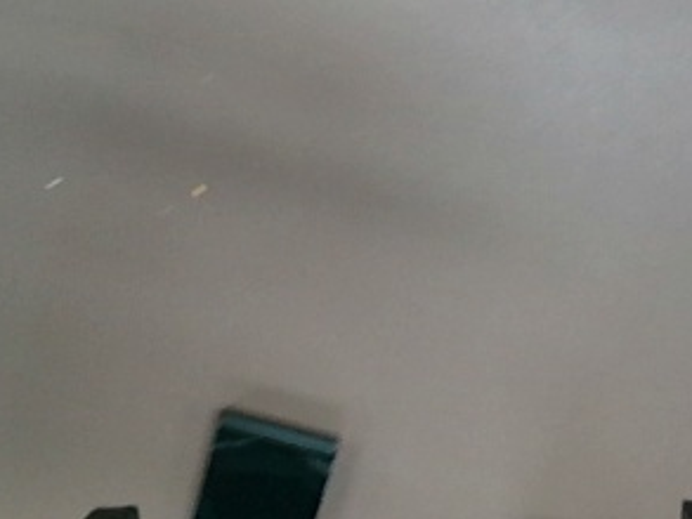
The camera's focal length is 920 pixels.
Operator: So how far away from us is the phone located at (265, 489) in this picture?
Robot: 22.4 inches.
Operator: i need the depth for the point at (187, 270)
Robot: It's roughly 21.5 inches from the lens.
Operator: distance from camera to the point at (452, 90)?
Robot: I'd estimate 20.0 inches.
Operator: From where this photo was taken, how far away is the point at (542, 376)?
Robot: 21.3 inches.
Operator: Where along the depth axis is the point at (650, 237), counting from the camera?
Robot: The point at (650, 237) sits about 20.3 inches away.
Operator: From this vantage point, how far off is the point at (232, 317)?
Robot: Approximately 21.7 inches.
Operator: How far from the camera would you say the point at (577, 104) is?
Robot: The point at (577, 104) sits about 19.8 inches away.
